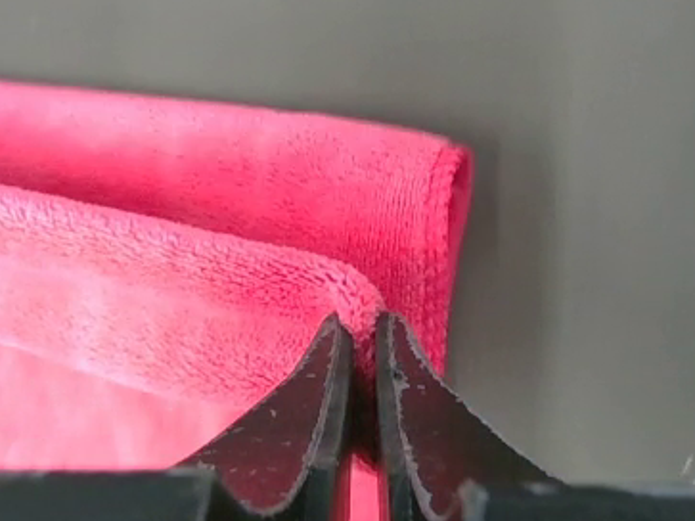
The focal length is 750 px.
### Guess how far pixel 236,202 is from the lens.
approximately 18.3 cm

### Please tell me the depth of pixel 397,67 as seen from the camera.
approximately 20.0 cm

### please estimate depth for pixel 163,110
approximately 19.9 cm

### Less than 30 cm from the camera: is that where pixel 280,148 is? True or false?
true

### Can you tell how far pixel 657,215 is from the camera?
approximately 17.8 cm

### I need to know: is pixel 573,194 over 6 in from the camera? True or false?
true

